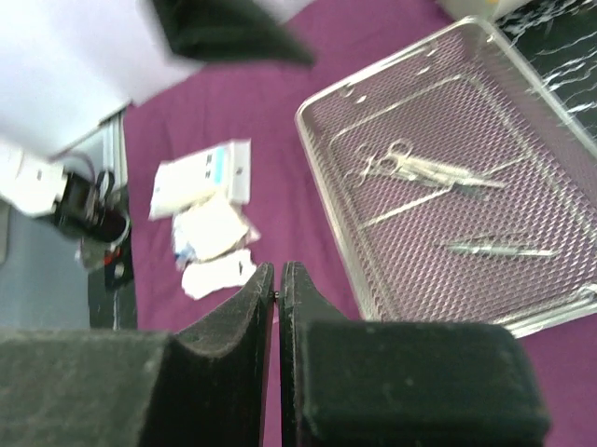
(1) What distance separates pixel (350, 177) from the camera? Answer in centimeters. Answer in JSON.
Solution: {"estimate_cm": 48.7}
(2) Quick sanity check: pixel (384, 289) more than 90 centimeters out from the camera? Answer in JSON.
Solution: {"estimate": false}
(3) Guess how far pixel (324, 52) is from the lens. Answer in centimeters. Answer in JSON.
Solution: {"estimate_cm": 60.2}
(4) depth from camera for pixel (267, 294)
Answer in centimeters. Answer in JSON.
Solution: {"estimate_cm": 11.5}
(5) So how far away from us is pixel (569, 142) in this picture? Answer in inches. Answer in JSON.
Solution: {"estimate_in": 14.0}
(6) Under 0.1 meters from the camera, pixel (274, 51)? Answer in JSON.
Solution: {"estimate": false}
